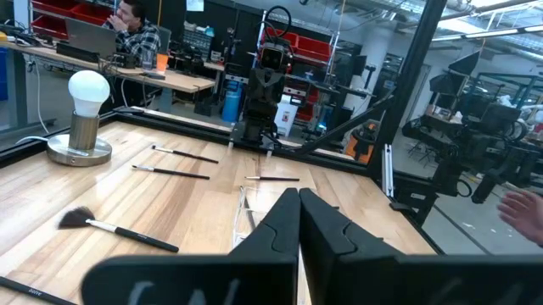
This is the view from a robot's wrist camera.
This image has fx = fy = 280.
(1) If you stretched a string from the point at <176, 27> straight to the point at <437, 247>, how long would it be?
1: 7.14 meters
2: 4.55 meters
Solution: 2
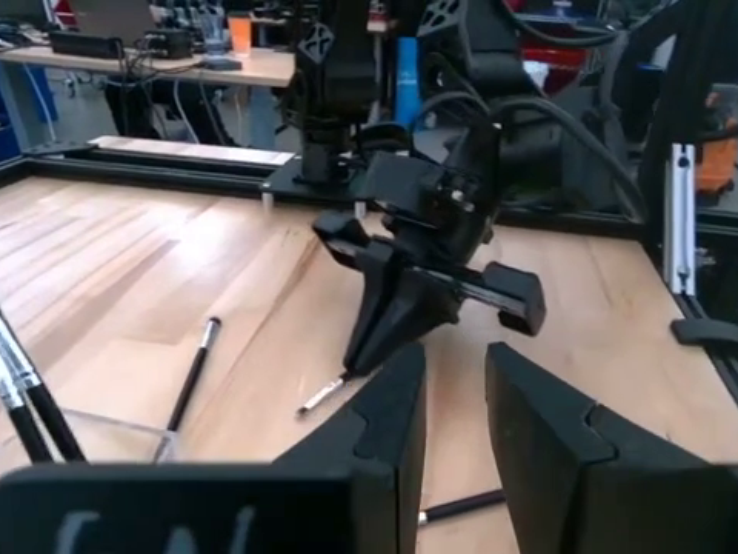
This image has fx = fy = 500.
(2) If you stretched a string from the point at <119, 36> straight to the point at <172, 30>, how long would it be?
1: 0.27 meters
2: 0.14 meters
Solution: 1
